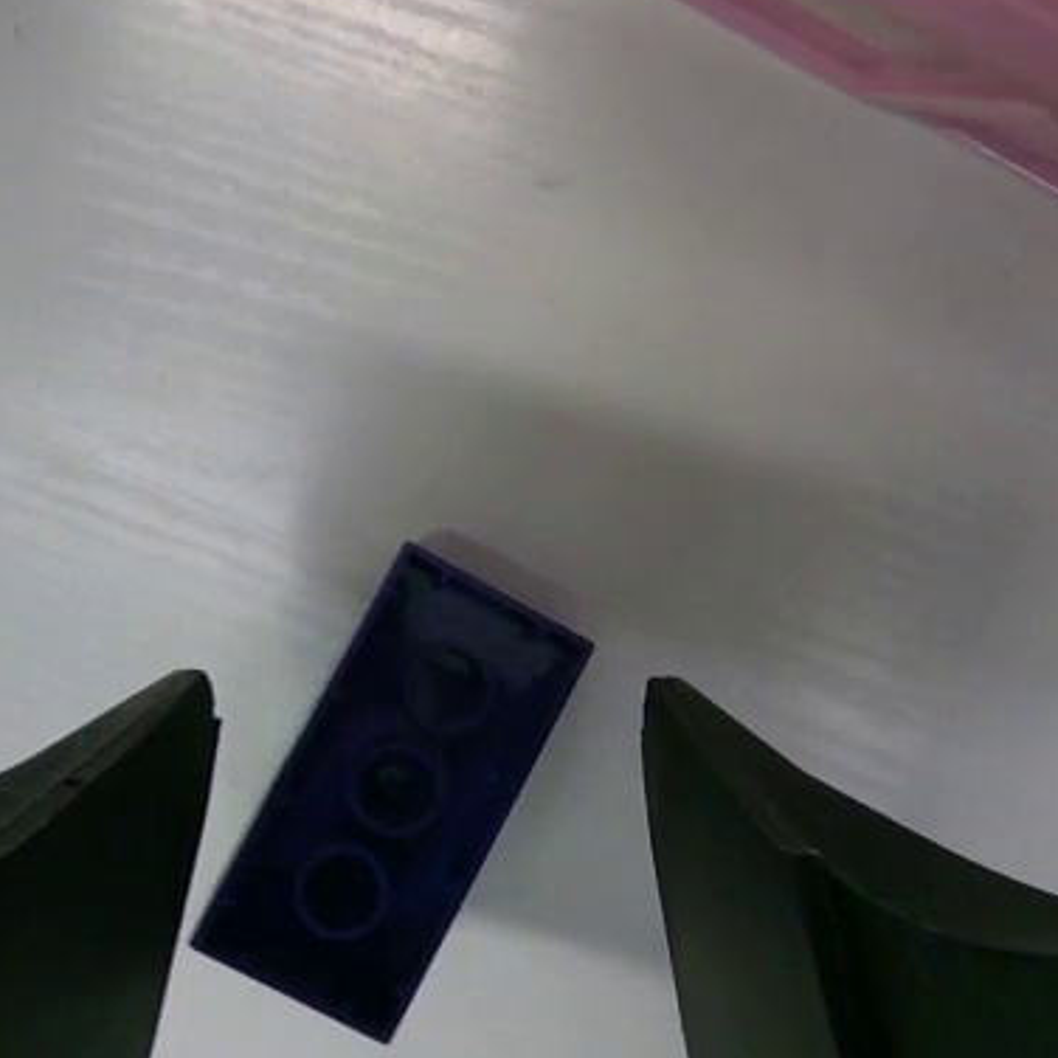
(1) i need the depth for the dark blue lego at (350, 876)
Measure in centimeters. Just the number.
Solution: 15.9
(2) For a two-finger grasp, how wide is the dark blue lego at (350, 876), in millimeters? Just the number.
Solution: 31
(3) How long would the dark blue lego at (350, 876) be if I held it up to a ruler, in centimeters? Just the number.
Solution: 6.6
